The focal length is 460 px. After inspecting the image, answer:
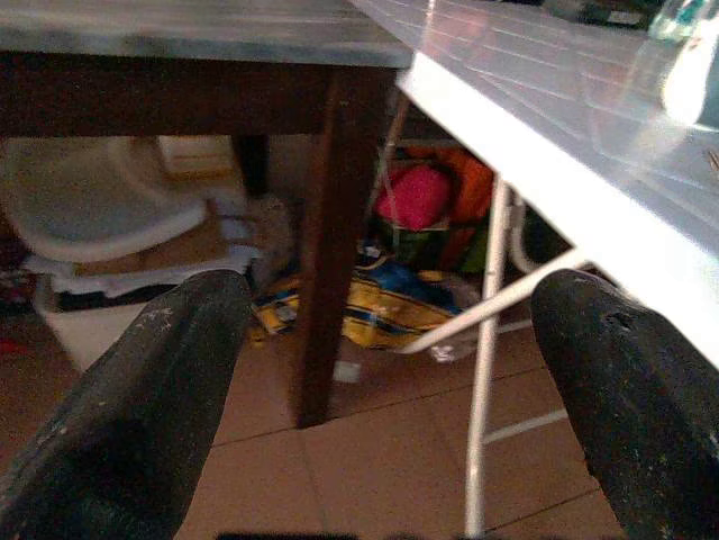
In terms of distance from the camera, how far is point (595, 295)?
8.4 centimetres

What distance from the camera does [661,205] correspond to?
0.826 feet

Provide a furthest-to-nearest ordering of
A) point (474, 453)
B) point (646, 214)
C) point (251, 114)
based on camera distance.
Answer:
1. point (474, 453)
2. point (251, 114)
3. point (646, 214)

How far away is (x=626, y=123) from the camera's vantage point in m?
0.350

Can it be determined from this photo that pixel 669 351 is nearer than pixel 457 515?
Yes

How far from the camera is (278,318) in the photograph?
931 mm

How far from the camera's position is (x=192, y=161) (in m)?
0.887

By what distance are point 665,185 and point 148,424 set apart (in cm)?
30.7

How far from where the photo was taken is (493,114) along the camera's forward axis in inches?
13.48

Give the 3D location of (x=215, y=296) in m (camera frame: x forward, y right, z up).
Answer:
(0.082, -0.027, -0.004)

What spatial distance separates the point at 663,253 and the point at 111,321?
0.799m

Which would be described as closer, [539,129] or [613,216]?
[613,216]

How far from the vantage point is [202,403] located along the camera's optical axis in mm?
76

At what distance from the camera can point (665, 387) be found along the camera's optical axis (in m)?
0.064

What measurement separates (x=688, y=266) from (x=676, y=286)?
0.012m

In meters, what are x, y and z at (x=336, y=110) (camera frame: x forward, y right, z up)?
(0.445, -0.030, 0.158)

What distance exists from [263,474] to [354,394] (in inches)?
9.06

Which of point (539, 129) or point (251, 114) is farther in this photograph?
point (251, 114)

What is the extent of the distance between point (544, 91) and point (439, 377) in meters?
0.715

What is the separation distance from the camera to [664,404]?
0.207 ft

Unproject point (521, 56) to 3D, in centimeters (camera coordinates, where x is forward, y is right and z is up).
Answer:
(46.8, 15.9, 22.3)

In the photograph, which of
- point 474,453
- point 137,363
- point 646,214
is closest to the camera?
point 137,363

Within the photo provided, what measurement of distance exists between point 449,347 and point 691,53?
1.884ft
